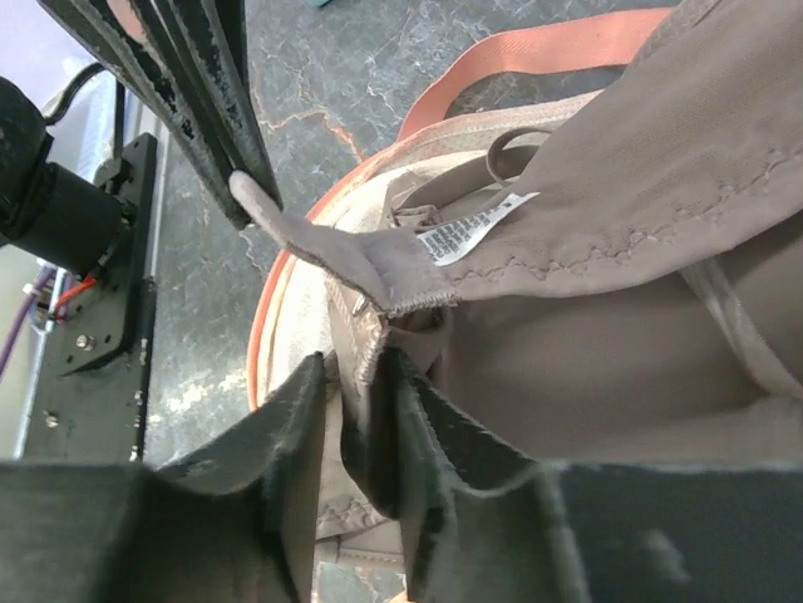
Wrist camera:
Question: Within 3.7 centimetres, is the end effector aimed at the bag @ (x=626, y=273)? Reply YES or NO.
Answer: NO.

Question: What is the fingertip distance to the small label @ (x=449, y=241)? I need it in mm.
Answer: ~45 millimetres.

